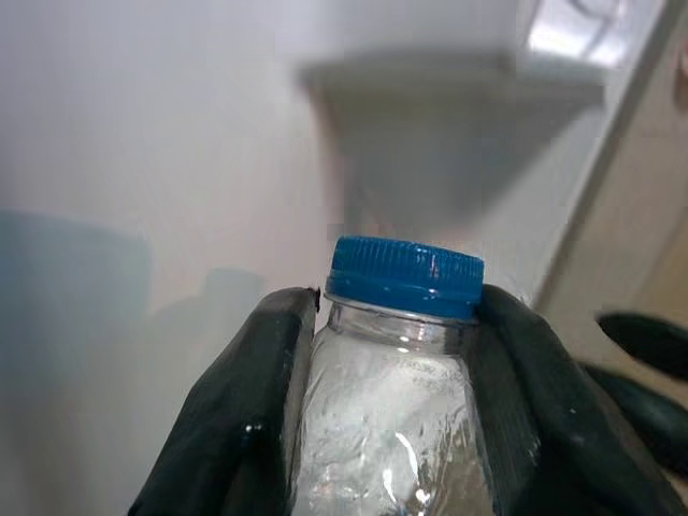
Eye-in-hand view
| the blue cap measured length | 30 mm |
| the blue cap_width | 13 mm |
